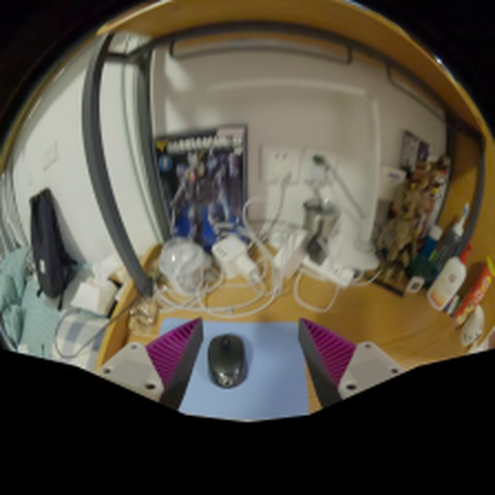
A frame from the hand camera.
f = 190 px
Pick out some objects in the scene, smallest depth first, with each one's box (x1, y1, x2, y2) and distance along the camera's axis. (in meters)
1. blue mouse pad: [179, 320, 309, 420]; 0.245 m
2. black computer mouse: [208, 334, 247, 389]; 0.248 m
3. clear plastic container: [159, 236, 206, 294]; 0.353 m
4. robot model kit box: [155, 126, 247, 252]; 0.361 m
5. brown action figure: [378, 177, 429, 267]; 0.371 m
6. white power adapter: [274, 228, 307, 281]; 0.374 m
7. white power strip: [303, 256, 356, 287]; 0.376 m
8. white power adapter: [212, 236, 261, 283]; 0.411 m
9. white cable: [243, 175, 289, 236]; 0.501 m

